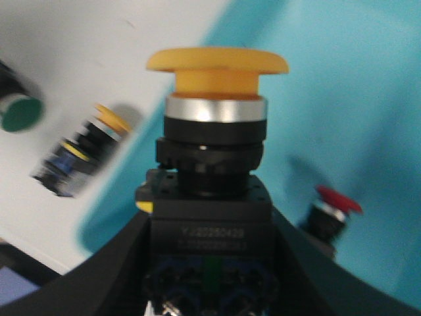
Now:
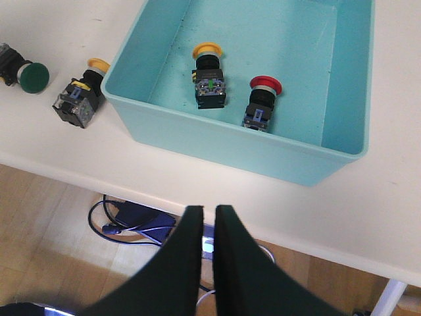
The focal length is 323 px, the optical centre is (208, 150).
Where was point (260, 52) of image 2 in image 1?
[340, 123]
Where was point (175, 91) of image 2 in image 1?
hidden
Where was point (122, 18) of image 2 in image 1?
[156, 23]
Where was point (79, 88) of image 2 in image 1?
[72, 155]
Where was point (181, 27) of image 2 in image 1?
hidden
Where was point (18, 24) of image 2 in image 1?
[20, 8]
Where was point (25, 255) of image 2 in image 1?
hidden
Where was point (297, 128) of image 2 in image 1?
[362, 263]
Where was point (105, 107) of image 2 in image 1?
[109, 169]
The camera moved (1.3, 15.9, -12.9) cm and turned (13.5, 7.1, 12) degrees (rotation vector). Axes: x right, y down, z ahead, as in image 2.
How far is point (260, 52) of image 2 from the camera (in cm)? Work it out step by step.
Same point in image 1: (340, 123)
Lens distortion: small
Without the rotation = (340, 123) rotated by (-13.5, -7.1, -12) degrees = (295, 177)
Parallax in y = 177 − 52 = 125 px
Pixels from centre = 177 − 150 = 27 px
Depth = (focal length × move down − pixels from centre × move ahead) / parallax = (323 × 15.9 − 27 × (-12.9)) / 125 = (5135.7 − (-348.3)) / 125 = 5484 / 125 = 43.9 cm
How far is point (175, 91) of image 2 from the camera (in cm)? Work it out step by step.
Same point in image 1: hidden, so can't triangulate
Estimated depth ≈ 41.1 cm
